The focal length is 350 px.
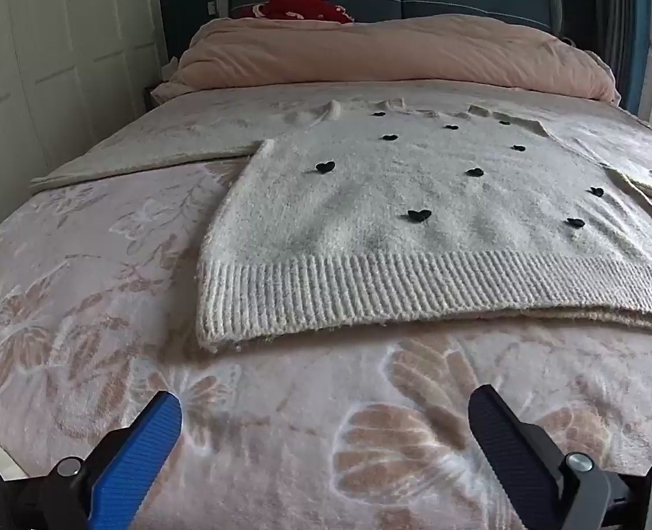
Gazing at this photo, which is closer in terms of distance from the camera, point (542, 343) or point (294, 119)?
point (542, 343)

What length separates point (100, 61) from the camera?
1145 mm

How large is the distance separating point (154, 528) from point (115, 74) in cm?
179.2

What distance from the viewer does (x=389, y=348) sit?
0.183 metres

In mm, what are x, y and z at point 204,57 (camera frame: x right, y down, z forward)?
(-365, -642, 907)

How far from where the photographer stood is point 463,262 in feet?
0.733

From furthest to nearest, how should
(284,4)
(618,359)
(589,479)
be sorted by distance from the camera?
(284,4) → (618,359) → (589,479)

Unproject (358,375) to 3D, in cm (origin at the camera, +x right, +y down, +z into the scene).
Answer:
(1.6, 5.5, 17.2)

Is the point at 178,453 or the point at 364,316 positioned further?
the point at 364,316

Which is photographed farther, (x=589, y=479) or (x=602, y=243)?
(x=602, y=243)

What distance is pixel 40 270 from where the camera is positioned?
10.13 inches

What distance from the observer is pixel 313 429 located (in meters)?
0.150

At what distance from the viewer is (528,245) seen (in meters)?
0.239

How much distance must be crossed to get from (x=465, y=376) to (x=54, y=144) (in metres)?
1.445

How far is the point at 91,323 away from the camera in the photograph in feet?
0.669

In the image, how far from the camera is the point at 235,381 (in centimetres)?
17.1

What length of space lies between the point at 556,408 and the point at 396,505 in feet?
0.319

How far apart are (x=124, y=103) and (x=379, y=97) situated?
4.424ft

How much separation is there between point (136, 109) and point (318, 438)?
1873mm

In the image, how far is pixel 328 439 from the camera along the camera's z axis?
14.6 cm

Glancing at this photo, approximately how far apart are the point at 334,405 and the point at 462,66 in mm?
1126

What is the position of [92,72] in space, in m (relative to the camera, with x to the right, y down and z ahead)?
(-0.991, -0.850, 1.115)

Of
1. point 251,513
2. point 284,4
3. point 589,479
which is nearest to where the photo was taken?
point 589,479
